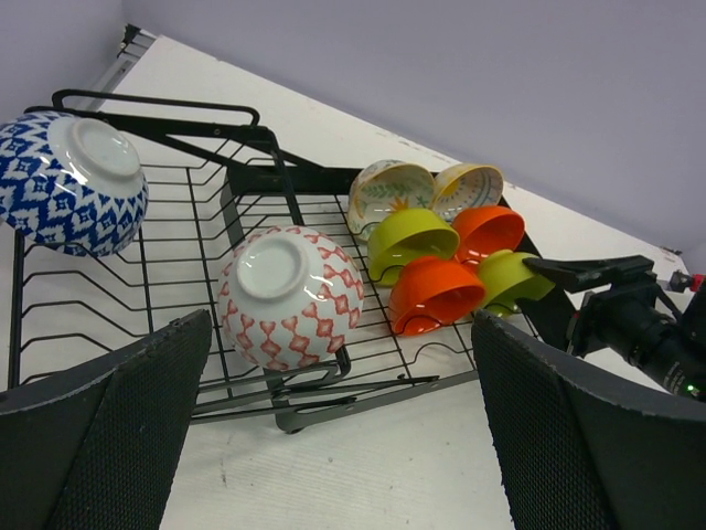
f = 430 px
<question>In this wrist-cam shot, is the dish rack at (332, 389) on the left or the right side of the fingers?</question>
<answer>left</answer>
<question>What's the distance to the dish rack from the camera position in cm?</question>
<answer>32.4</answer>
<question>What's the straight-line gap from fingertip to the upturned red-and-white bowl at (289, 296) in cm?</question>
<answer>14.1</answer>
